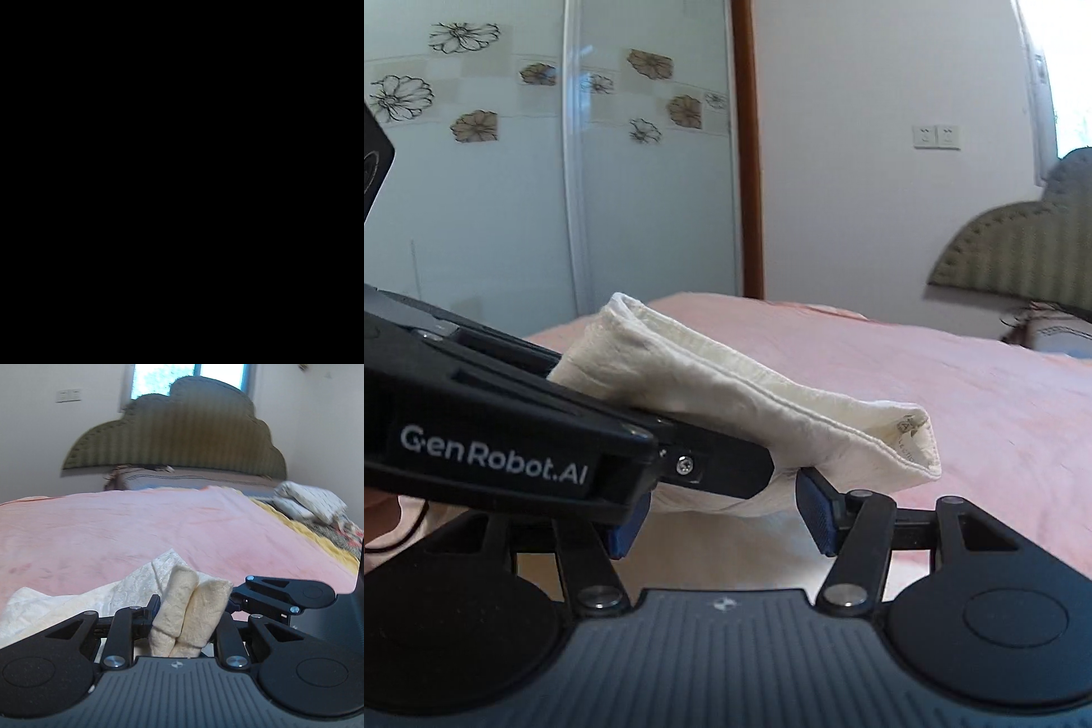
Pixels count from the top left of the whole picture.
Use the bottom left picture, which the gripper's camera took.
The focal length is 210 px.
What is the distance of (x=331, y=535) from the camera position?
2.561 feet

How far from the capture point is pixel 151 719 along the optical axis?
3.7 centimetres

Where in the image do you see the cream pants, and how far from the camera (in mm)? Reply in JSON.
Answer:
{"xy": [193, 604], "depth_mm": 97}

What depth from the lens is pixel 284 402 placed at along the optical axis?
1.588 meters

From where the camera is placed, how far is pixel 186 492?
81.5 cm

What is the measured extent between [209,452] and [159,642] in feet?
5.624

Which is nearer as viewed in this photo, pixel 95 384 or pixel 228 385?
pixel 95 384

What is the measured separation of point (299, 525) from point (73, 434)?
1431 millimetres

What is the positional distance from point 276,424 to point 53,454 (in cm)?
199.9

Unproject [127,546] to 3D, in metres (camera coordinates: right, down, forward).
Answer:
(-0.116, 0.001, 0.435)

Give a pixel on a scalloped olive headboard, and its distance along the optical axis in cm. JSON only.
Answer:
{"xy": [176, 426], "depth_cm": 136.4}

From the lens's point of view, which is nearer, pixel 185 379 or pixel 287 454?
pixel 185 379

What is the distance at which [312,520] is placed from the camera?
87.3cm

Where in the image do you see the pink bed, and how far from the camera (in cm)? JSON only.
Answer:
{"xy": [94, 532], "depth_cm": 46.8}

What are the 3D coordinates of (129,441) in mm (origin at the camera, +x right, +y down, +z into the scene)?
(-360, -733, 1291)

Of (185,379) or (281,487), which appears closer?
(281,487)

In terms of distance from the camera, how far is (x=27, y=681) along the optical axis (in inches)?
1.54

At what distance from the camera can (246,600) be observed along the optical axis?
0.148 metres

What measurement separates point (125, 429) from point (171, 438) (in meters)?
0.341

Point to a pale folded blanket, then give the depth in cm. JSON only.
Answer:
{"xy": [307, 504], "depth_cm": 89.3}

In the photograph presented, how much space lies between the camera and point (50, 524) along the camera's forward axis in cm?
46.7
